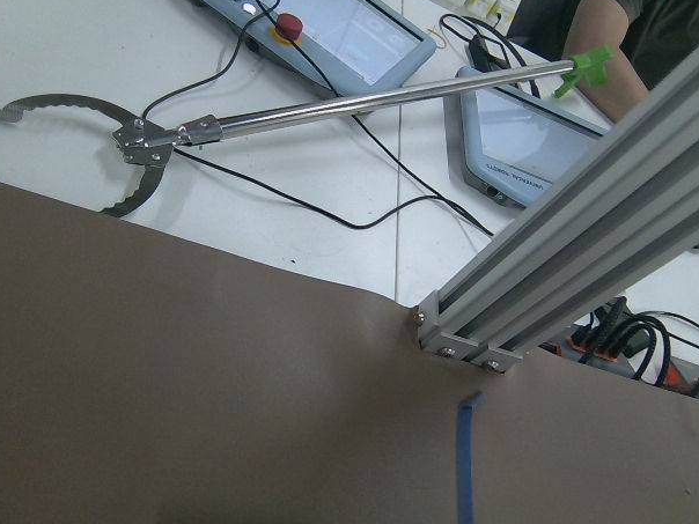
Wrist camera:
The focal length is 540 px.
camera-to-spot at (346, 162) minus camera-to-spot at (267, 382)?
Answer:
28.8 cm.
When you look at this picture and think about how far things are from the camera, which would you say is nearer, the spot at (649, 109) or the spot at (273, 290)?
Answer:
The spot at (649, 109).
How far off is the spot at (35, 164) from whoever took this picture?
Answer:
41.5 cm.
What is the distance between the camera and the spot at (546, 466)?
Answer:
32.5 cm.
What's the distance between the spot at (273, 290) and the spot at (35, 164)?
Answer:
23.9 cm.
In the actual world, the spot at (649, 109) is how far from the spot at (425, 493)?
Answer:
21.1 cm.
